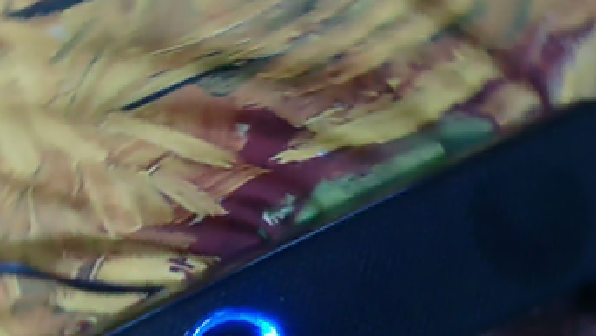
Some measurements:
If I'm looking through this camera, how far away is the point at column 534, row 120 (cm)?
Around 29.5 centimeters
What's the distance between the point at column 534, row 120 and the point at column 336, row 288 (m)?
Around 0.096 meters
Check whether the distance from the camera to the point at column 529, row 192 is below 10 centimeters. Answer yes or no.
No
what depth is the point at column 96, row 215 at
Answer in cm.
Around 32.0 centimeters
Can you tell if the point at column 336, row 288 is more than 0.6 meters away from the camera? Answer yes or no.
No
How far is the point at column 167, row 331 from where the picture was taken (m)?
Around 0.260 meters
